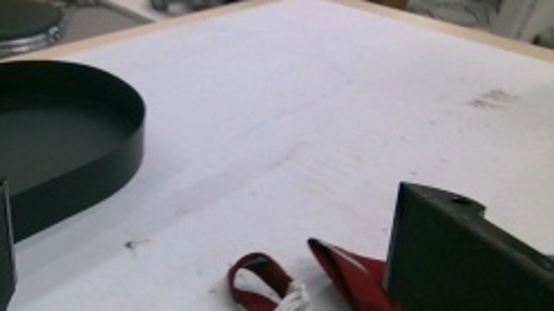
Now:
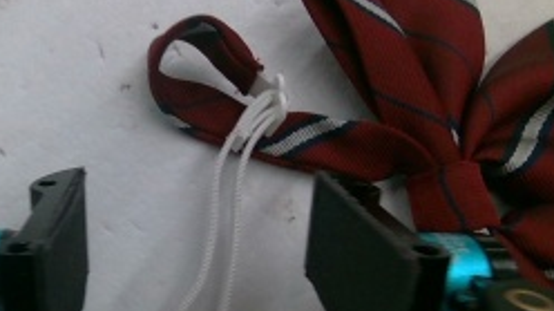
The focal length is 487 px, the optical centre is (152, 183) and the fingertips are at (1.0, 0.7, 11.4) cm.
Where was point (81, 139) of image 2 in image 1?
out of view
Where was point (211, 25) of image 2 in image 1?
[263, 258]
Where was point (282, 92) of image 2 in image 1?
[303, 292]
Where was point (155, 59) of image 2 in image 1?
[231, 276]
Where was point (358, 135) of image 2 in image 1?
out of view
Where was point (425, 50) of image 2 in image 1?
[384, 286]
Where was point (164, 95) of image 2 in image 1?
[236, 294]
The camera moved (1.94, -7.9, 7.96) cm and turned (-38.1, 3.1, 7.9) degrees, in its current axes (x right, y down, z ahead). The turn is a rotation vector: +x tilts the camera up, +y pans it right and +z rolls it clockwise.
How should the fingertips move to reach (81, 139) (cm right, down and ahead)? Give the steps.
Match in image 1: out of view, so can't triangulate
Depth by eye ≈ 12.9 cm
Right of the camera = (x - centre x) × depth / focal length = (81 - 152) × 12.9 / 487 = -1.9 cm
Down from the camera = (y - centre y) × depth / focal length = (139 - 183) × 12.9 / 487 = -1.2 cm
Offset = (right, down, depth) - fingertips = (-1.9, -1.2, 12.9) - (1.0, 0.7, 11.4) = (-2.9, -1.9, 1.5) cm
Is that point where the fingertips would close? no
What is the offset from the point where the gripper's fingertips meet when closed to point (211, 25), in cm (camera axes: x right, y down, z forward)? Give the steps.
Match in image 1: (263, 258)
Lens distortion: small
Corrected for the turn = (263, 258) rotated by (38.1, -3.1, -7.9) degrees = (234, -106)
Parallax in y = -106 - 25 = -131 px
Pixels from centre = -106 - 183 = -289 px
Depth = (focal length × move down - pixels from centre × move ahead) / parallax = (487 × (-7.9) - (-289) × 7.96) / (-131) = (-3847.3 - (-2300.44)) / (-131) = -1546.86 / (-131) = 11.8 cm
Right of the camera = (x - centre x) × depth / focal length = (211 - 152) × 11.8 / 487 = 1.4 cm
Down from the camera = (y - centre y) × depth / focal length = (25 - 183) × 11.8 / 487 = -3.8 cm
Offset = (right, down, depth) - fingertips = (1.4, -3.8, 11.8) - (1.0, 0.7, 11.4) = (0.4, -4.5, 0.4) cm
Is that point where the fingertips would close? no
